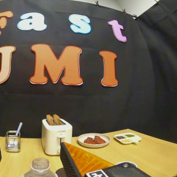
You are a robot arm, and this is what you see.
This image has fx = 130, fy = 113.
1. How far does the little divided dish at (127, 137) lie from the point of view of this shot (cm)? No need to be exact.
It's roughly 67 centimetres from the lens.
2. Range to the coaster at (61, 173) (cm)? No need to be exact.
It's 32 centimetres away.
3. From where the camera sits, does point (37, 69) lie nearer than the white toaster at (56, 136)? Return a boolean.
false
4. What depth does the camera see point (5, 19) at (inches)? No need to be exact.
Maybe 28 inches.
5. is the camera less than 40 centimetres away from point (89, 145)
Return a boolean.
false
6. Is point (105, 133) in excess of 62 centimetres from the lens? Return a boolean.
true
